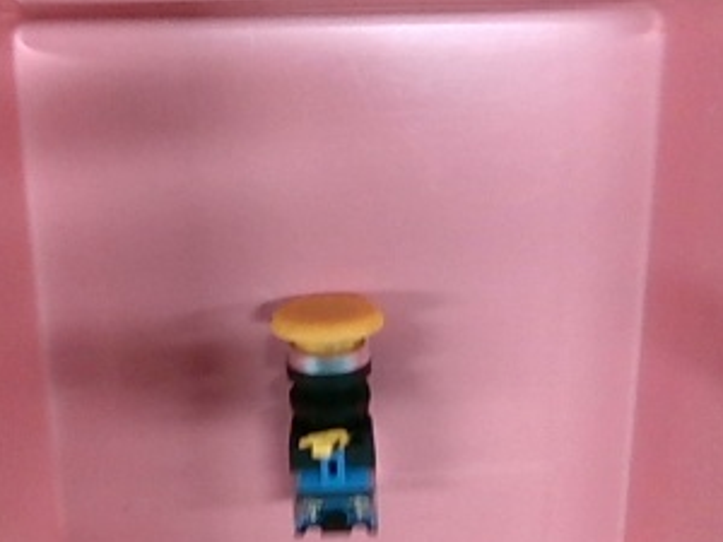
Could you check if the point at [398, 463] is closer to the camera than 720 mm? Yes.
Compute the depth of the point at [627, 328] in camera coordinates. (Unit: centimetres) 34.5 cm.
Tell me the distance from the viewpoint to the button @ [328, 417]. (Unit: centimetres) 31.8 cm.
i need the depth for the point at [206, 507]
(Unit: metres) 0.362 m.
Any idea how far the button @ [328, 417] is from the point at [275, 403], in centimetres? 3.9 cm.
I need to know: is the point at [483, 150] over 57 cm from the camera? No.
